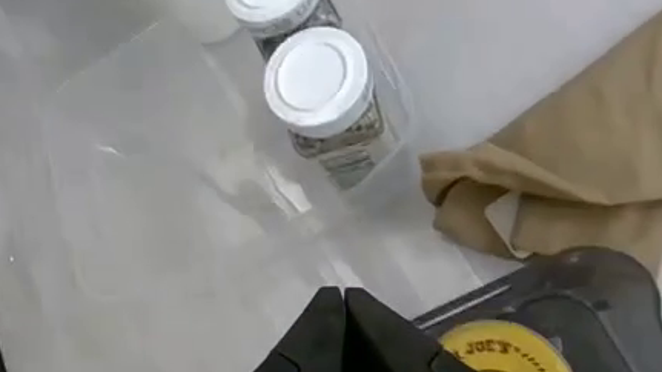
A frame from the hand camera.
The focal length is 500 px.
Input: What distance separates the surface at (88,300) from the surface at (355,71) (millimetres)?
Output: 268 millimetres.
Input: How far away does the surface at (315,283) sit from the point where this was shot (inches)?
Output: 11.8 inches.
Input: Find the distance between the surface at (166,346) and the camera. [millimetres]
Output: 318 millimetres.
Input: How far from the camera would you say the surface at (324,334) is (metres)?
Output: 0.078 metres.
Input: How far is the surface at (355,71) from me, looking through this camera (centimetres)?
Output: 20.3 centimetres.
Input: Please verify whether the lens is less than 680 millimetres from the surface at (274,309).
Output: Yes.
